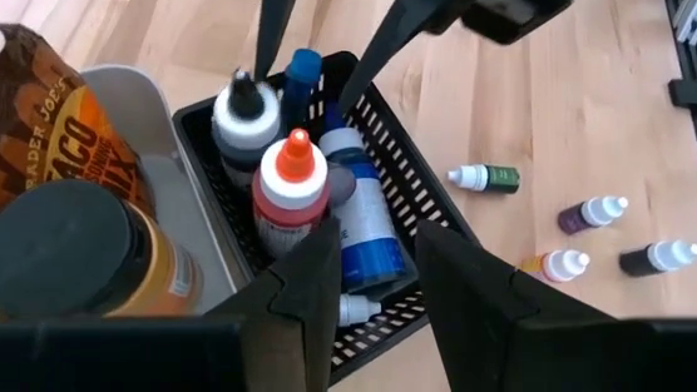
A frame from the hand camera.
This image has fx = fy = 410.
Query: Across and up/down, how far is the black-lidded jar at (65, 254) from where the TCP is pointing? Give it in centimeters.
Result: 9.5 left, then 1.1 down
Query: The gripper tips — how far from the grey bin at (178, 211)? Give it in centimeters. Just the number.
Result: 17.5
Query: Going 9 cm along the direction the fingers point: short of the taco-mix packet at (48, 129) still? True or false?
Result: False.
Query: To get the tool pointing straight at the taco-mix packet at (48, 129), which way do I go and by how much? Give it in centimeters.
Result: 12.4 left, then 1.7 up
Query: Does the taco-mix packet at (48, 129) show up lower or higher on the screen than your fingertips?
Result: Higher.
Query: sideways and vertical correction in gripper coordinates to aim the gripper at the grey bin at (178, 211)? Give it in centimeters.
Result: 11.1 left, then 5.2 down
